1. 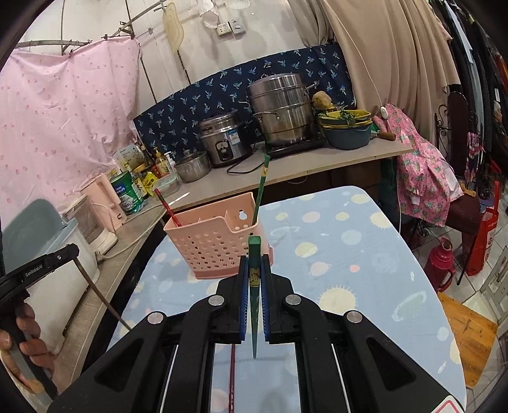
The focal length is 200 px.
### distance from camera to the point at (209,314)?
Its depth is about 7 cm.

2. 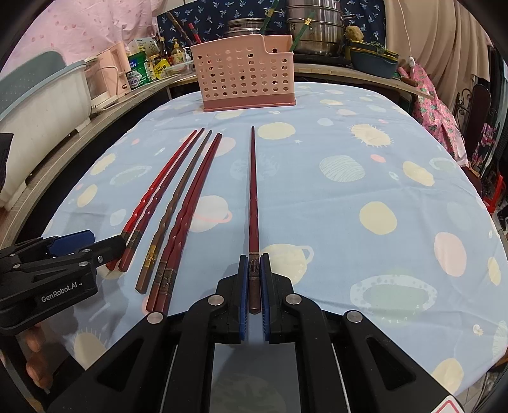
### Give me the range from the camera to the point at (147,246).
The camera is 15 cm from the point at (147,246).

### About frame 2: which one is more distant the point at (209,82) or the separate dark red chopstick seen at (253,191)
Farther: the point at (209,82)

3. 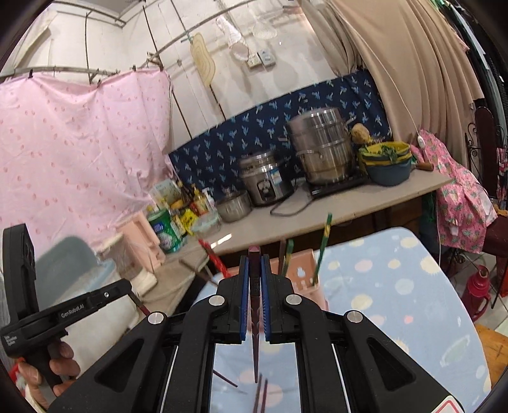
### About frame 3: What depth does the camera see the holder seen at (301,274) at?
Its depth is about 37 cm.

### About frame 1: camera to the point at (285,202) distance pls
Close to 59 cm.

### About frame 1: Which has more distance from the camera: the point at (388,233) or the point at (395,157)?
I think the point at (395,157).

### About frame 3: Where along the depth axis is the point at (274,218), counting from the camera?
84 cm, roughly.

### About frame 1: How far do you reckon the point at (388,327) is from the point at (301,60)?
approx 128 cm

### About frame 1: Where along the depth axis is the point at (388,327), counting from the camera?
Roughly 20 cm from the viewpoint.

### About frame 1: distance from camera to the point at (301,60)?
89 cm, roughly.

